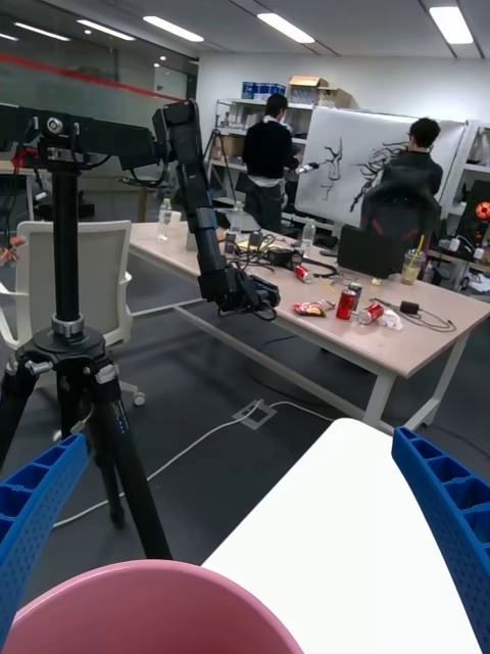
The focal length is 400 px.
1. Relative to the camera, is point (448, 617) nearer than point (316, 93)?
Yes.
2. quick check: point (70, 93) or point (327, 309) closer to cam?
Point (327, 309).
3. For the log: distance between point (439, 160) and point (327, 309) in metres?
Approximately 4.64 m.
4. Check if point (439, 160) is closer to camera than point (88, 560).
No.
5. What's the depth to point (377, 137) in metres?
Approximately 5.43 m.
6. What's the distance between point (316, 93) and point (88, 560) in metres?
Approximately 7.01 m.
